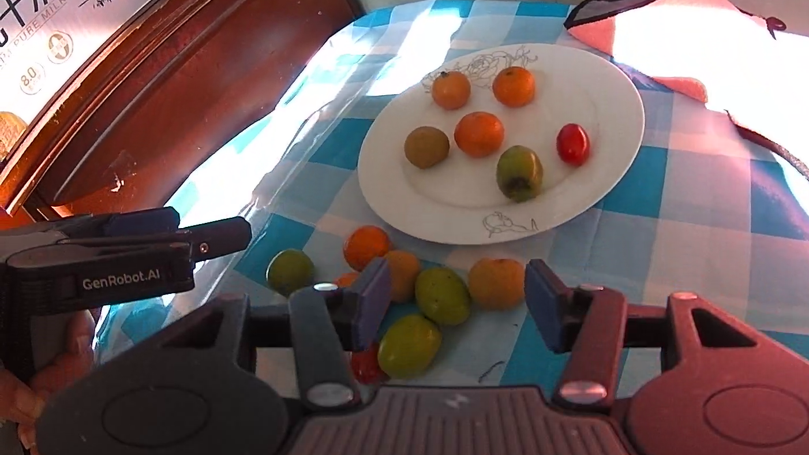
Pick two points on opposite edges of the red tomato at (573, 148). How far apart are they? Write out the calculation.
Actual size ≈ 2.7 cm
Edges: (573, 123), (573, 166)
Apparent size = 166 − 123 = 43 px
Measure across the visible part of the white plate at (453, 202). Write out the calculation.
Actual size ≈ 20.1 cm
Edges: (359, 183), (641, 105)
Apparent size = √((641 − 359)² + (183 − 105)²) = 293 px
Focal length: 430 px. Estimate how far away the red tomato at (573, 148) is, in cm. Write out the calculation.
Depth = focal length × actual size / apparent size = 430 × 2.7 / 43 = 27.0 cm
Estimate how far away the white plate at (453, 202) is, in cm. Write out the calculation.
Depth = focal length × actual size / apparent size = 430 × 20.1 / 293 = 29.5 cm
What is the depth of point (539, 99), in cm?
31.7
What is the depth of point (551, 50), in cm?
34.4
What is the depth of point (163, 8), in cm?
30.9
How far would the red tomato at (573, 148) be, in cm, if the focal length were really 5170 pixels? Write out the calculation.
Depth = focal length × actual size / apparent size = 5170 × 2.7 / 43 = 324.6 cm
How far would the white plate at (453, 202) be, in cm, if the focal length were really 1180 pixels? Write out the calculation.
Depth = focal length × actual size / apparent size = 1180 × 20.1 / 293 = 80.9 cm
